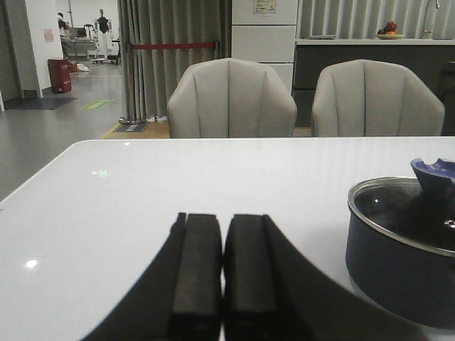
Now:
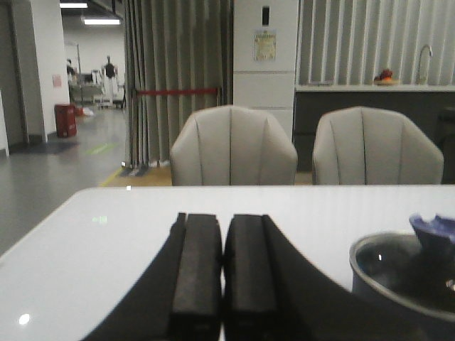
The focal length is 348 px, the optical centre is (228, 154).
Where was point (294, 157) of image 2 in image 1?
[293, 110]
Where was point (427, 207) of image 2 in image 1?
[426, 157]
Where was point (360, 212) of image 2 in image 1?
[359, 162]
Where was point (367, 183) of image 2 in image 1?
[367, 135]
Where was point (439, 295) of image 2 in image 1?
[437, 232]
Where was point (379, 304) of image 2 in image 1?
[376, 242]
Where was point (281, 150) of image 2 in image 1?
[280, 104]
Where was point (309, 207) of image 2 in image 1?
[308, 158]
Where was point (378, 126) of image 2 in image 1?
[380, 78]
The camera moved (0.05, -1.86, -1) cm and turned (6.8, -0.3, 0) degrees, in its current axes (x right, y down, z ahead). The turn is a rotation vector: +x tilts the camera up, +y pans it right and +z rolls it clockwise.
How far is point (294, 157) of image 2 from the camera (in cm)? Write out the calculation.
Match in image 1: (293, 110)
Lens distortion: small
Without the rotation = (293, 110) rotated by (-6.8, 0.3, 0) degrees = (294, 152)
Parallax in y = 152 − 157 = -5 px, too small to triangulate
Depth ≈ 128.5 cm
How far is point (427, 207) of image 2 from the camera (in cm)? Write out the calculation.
Match in image 1: (426, 157)
Lens distortion: small
Without the rotation = (426, 157) rotated by (-6.8, 0.3, 0) degrees = (430, 199)
Parallax in y = 199 − 207 = -8 px, too small to triangulate
Depth ≈ 79.1 cm
